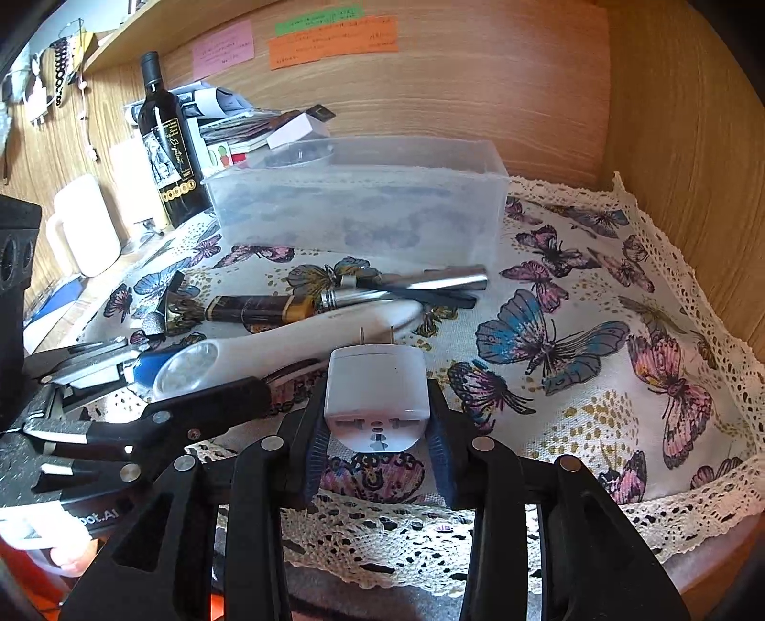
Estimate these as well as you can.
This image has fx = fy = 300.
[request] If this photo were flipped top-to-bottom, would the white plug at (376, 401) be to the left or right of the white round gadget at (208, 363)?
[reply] Right
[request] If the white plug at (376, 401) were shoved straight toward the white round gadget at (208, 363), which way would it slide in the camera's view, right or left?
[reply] Left
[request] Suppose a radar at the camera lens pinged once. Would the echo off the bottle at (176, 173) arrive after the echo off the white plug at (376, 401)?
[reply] Yes
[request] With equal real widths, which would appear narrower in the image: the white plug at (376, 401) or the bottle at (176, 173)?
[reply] The bottle
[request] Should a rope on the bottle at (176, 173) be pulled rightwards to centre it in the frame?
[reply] Yes
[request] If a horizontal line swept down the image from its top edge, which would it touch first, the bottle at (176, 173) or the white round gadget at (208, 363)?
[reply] The bottle
